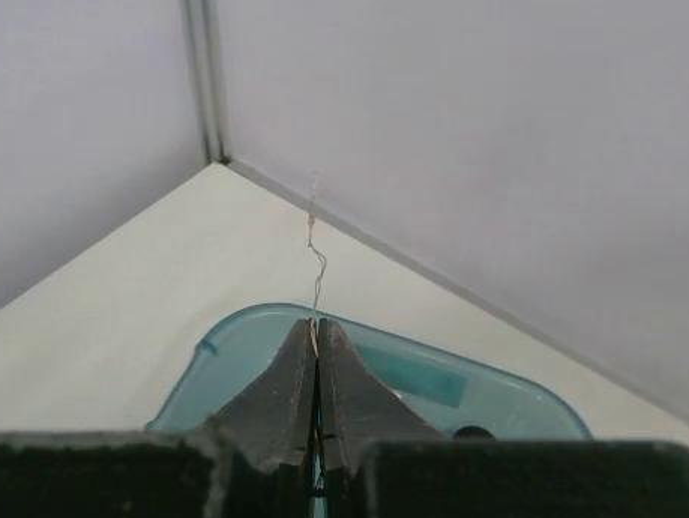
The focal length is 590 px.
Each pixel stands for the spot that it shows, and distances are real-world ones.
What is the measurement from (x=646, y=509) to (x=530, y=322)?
0.692 metres

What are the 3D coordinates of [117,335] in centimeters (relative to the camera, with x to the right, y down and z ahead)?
(-25.3, 8.5, 64.3)

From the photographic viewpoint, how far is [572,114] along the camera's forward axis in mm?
518

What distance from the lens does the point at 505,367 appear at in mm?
649

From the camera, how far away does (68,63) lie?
63.0cm

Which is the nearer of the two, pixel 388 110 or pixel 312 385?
pixel 312 385

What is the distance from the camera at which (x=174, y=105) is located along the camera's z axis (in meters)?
0.787

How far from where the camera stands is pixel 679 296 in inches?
21.86

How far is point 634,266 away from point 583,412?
0.161 metres

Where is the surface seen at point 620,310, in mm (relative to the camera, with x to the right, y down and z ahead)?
(281, 52, 606)

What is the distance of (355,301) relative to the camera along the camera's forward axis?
0.701m

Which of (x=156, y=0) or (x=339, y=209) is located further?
(x=339, y=209)

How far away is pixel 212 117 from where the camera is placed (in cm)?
83.3

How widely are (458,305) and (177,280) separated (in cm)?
33.9

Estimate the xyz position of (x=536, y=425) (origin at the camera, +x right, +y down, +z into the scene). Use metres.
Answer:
(0.173, 0.151, 0.534)

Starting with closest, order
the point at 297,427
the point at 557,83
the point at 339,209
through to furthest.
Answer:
the point at 297,427, the point at 557,83, the point at 339,209

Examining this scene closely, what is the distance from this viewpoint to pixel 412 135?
643 millimetres

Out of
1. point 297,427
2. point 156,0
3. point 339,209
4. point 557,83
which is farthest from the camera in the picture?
point 339,209

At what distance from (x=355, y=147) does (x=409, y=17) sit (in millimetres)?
183

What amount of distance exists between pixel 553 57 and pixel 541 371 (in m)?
0.331

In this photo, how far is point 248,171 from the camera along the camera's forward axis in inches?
33.80

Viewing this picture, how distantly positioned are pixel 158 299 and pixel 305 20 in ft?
1.174

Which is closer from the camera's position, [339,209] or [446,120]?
[446,120]
